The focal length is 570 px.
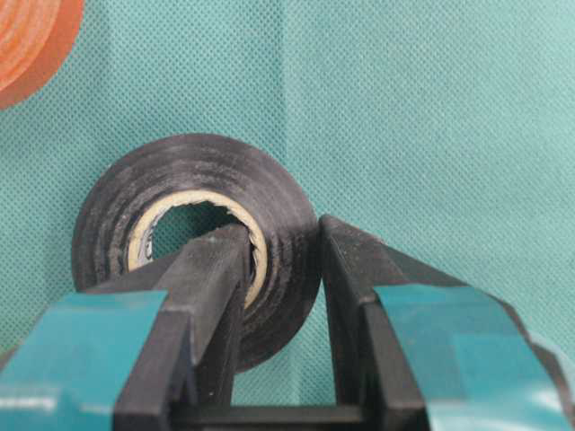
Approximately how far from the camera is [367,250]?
122 mm

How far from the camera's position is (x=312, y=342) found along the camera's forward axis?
17.6 cm

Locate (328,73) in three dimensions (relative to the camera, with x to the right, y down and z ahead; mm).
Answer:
(15, -40, 167)

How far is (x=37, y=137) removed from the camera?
16.5cm

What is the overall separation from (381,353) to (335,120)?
4.06 inches

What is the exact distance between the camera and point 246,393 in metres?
0.177

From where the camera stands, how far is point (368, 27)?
167mm

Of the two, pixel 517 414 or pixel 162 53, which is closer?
pixel 517 414

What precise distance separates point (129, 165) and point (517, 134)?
0.114m

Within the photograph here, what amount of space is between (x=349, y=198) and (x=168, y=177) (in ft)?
0.189

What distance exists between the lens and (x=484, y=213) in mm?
174

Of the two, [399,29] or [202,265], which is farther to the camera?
[399,29]

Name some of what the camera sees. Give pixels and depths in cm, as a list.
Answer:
- green desk (431, 125): 17.1 cm
- black tape roll (194, 163): 14.1 cm

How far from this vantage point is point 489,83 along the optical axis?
0.170 metres

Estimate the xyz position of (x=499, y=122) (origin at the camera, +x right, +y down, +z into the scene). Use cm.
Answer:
(6.6, -2.7, 17.2)

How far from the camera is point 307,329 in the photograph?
175mm

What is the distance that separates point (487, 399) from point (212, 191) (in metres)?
0.089

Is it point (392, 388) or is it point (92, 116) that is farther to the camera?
point (92, 116)
